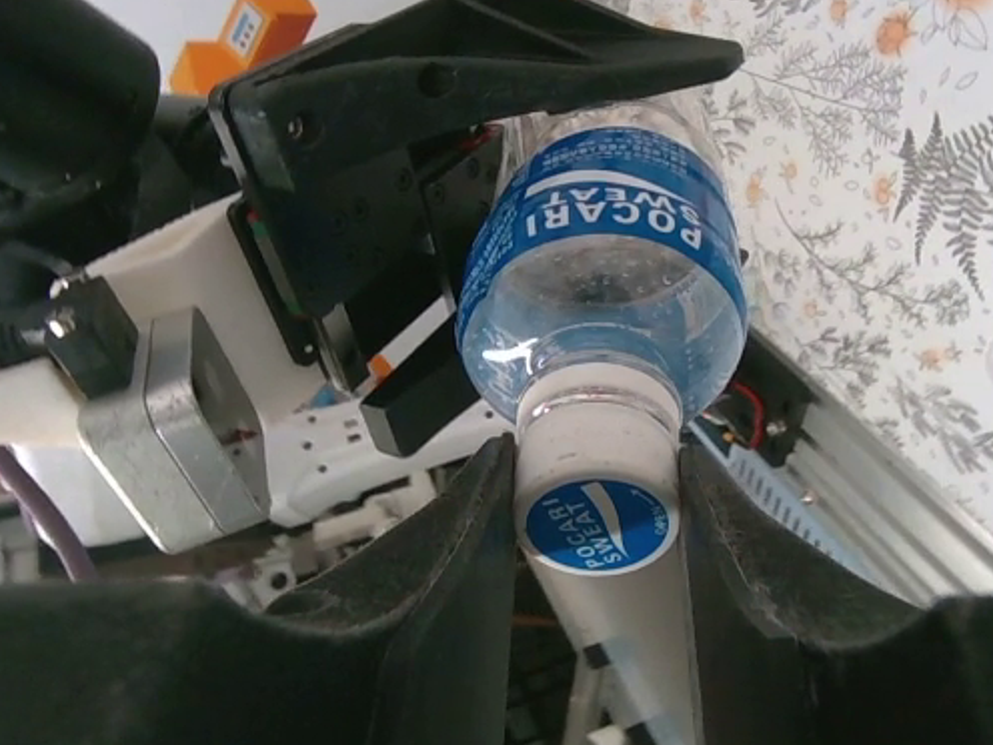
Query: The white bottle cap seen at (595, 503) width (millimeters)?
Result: 26 mm
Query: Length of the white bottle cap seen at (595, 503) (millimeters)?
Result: 36 mm
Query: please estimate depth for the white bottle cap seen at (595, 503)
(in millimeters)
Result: 124 mm
